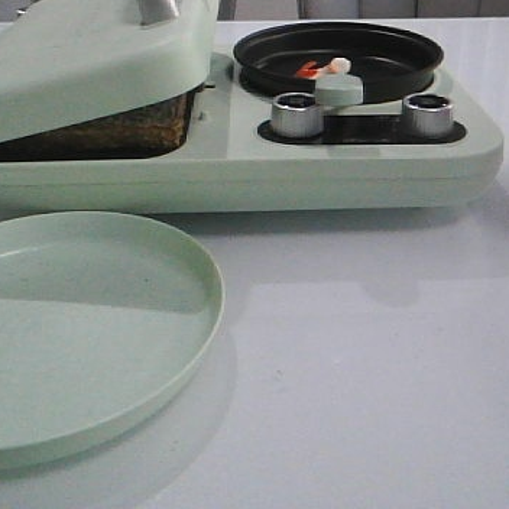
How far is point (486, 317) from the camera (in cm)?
38.3
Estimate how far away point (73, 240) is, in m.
0.43
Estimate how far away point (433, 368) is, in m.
0.35
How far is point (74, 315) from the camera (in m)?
0.37
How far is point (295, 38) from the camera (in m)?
0.63
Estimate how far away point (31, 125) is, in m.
0.41
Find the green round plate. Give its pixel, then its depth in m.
(39, 339), 0.353 m
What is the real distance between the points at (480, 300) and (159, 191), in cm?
19.6
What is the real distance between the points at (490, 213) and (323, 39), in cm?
23.4
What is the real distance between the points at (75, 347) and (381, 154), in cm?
20.5
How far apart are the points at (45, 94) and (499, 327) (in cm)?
27.8
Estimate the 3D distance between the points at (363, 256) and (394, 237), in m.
0.03
